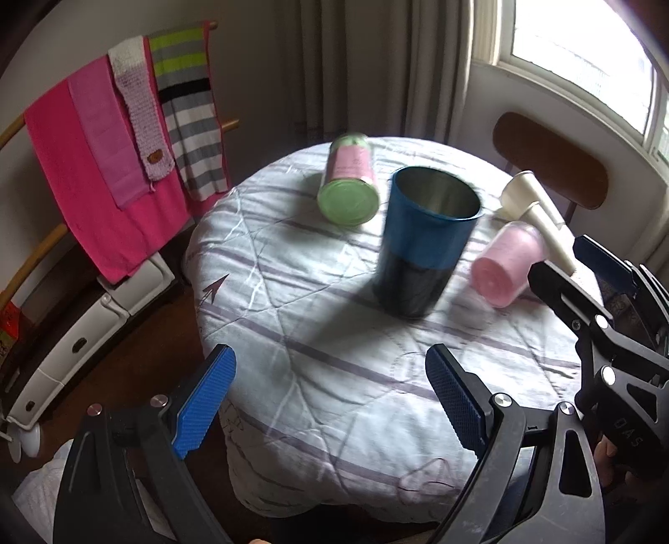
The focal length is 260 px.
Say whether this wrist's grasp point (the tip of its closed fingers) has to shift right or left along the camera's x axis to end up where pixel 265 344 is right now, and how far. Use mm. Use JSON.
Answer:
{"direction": "left", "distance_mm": 50}

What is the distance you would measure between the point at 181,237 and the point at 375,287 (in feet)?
3.54

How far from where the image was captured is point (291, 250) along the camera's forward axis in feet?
0.85

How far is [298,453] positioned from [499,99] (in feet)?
3.37

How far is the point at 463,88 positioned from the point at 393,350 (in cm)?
85.2

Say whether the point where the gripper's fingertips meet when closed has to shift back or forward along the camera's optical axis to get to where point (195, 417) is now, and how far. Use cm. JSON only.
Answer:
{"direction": "back", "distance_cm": 6.1}

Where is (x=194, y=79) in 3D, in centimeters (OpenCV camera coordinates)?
(-46.8, -68.5, 60.8)

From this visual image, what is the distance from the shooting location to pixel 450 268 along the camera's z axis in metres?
0.16

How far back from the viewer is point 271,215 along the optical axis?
0.30 meters

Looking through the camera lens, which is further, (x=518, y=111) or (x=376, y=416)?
(x=518, y=111)

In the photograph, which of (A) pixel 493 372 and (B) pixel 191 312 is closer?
(A) pixel 493 372

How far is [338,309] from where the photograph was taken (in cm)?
21.4

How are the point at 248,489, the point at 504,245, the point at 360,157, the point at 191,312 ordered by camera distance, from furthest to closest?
the point at 191,312 > the point at 360,157 > the point at 504,245 > the point at 248,489

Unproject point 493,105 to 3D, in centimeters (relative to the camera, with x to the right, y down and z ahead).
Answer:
(56.5, -58.5, 60.0)

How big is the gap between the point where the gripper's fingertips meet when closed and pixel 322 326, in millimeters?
75

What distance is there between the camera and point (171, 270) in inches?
39.75

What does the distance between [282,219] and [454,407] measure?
0.863 ft

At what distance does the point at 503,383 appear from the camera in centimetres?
16.1

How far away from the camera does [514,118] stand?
1.734ft

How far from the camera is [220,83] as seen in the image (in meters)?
0.87

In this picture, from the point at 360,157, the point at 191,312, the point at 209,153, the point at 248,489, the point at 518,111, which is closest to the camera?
the point at 248,489

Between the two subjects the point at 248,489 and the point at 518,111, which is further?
the point at 518,111

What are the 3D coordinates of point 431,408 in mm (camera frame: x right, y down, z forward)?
(74, 96, 158)

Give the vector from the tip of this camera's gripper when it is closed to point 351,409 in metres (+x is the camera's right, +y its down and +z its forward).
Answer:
(0.016, 0.058, 0.031)

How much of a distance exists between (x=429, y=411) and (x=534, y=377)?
10.9cm

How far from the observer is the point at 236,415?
0.545ft
